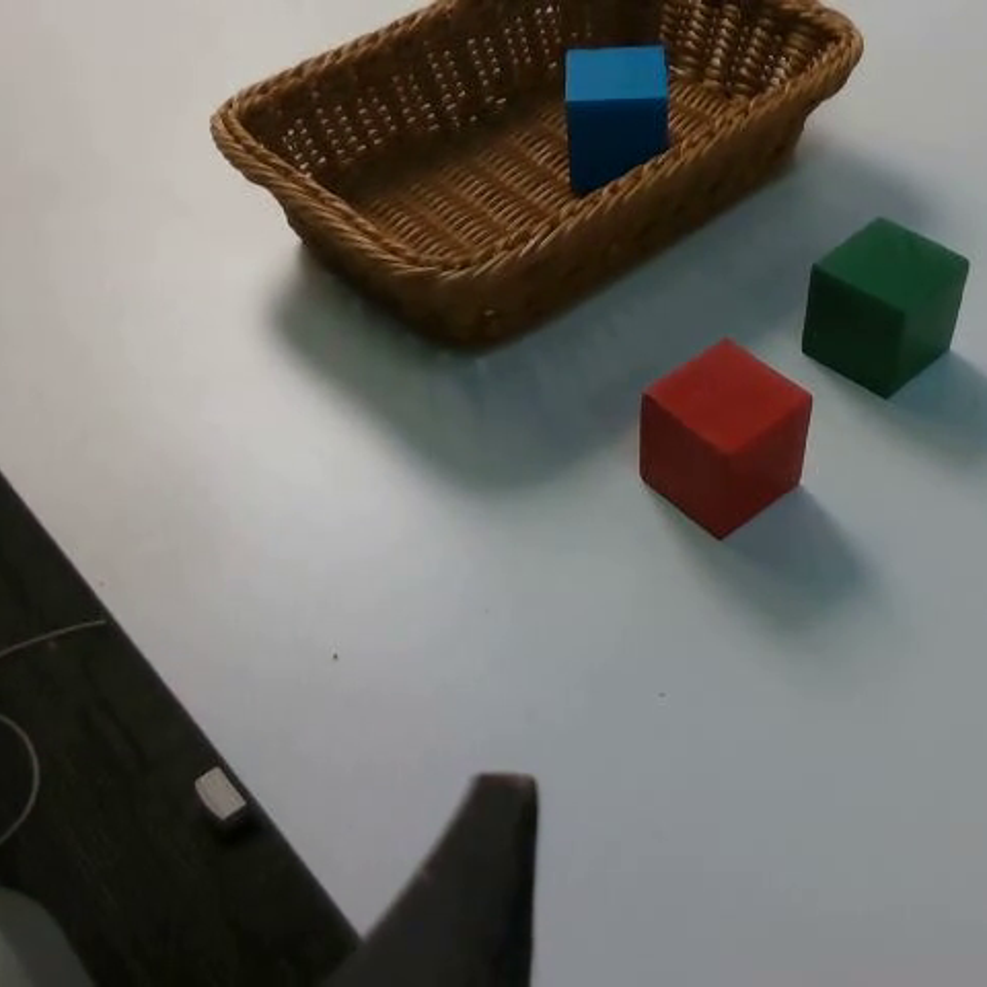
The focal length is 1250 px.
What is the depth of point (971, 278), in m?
0.62
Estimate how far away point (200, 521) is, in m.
0.52
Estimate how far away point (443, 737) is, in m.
0.45
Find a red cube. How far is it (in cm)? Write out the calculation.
Pixel: (726, 436)
Edge pixels: (672, 502), (773, 370)
Size in the image = √((773 − 672)² + (502 − 370)²) = 166 px
Physical size ≈ 6.8 cm
Distance from the camera = focal length × physical size ÷ size in the image = 1250 × 6.8 ÷ 166 = 51.2 cm
